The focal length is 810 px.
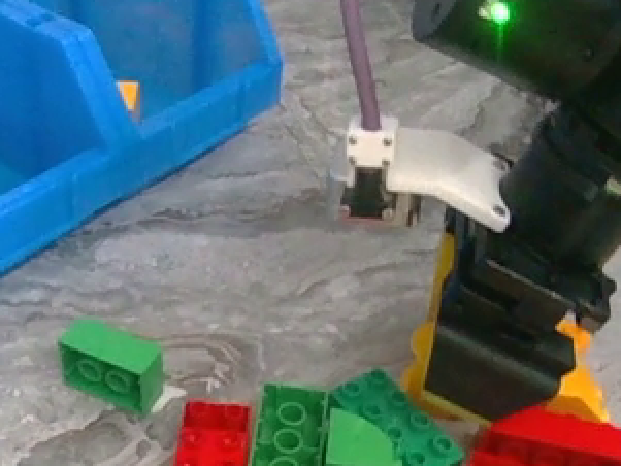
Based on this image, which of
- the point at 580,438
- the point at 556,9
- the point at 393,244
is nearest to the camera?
the point at 556,9

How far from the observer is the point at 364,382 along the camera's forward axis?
0.395 metres

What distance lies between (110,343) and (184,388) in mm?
47

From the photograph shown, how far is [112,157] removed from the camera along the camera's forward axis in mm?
471

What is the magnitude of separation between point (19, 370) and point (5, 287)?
6.7 cm

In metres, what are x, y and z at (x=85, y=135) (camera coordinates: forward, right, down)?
(0.476, -0.133, -0.057)

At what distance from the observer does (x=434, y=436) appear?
1.215 feet

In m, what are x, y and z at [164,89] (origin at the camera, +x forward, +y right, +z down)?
(0.641, -0.115, -0.111)

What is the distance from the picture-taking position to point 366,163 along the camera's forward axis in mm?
333

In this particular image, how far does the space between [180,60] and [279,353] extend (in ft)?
0.934

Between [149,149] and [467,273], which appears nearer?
[467,273]

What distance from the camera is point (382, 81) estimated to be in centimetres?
69.3

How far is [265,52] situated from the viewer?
0.571 metres

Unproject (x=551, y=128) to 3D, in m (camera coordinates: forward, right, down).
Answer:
(0.337, 0.096, -0.041)

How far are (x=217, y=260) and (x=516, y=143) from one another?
26.9cm

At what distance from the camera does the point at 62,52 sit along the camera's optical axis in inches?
17.91

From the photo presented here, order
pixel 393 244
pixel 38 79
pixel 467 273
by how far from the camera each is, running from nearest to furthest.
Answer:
pixel 467 273, pixel 38 79, pixel 393 244

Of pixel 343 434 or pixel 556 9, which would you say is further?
pixel 343 434

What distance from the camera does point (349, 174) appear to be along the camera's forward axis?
1.118 ft

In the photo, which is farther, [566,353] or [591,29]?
[566,353]

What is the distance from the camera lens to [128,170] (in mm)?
489

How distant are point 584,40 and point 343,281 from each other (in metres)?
0.230

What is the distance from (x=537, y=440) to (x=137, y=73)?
43.8 centimetres
